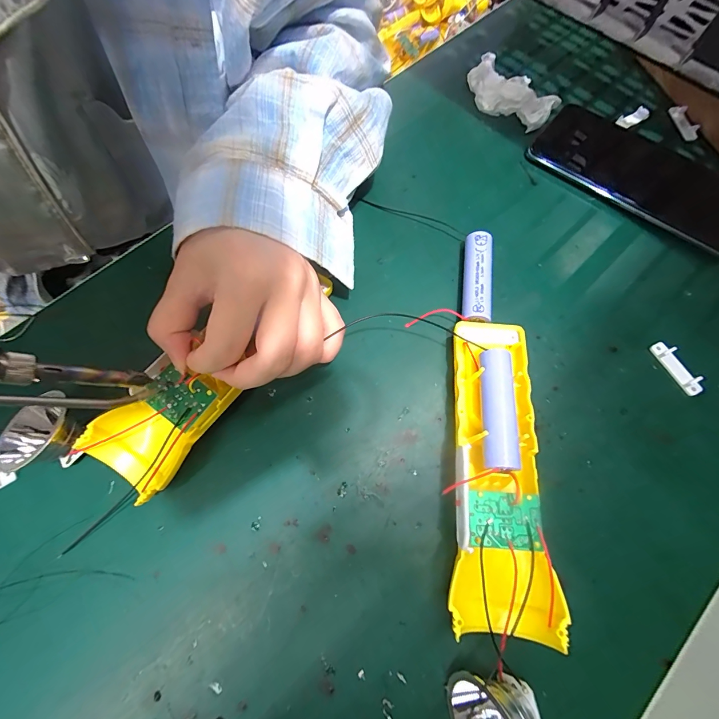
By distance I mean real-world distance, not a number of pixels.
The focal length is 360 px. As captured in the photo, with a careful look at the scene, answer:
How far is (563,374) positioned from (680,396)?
0.240 feet

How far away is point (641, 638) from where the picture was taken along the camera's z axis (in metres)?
0.182

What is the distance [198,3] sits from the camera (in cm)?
20.0

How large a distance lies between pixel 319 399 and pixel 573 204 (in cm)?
24.7

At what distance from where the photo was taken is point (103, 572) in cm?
18.7

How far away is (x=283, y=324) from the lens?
0.170m

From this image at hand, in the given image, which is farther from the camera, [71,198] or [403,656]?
[71,198]

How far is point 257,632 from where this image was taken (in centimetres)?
17.9

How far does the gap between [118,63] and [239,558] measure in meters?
0.277

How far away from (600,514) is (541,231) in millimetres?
197

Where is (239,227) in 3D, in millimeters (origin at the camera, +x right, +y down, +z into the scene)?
(-57, -63, 170)

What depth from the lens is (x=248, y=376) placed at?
177mm

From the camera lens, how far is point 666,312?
245mm

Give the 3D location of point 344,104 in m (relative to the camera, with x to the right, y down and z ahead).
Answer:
(-0.009, -0.152, 0.212)

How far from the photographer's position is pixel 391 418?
0.710 ft

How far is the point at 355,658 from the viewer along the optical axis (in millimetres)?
176

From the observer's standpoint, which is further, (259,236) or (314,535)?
(314,535)

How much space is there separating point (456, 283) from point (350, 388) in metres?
0.107

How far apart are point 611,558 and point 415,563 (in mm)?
107

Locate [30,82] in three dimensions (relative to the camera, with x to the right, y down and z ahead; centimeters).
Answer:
(-16.6, -14.0, 18.0)
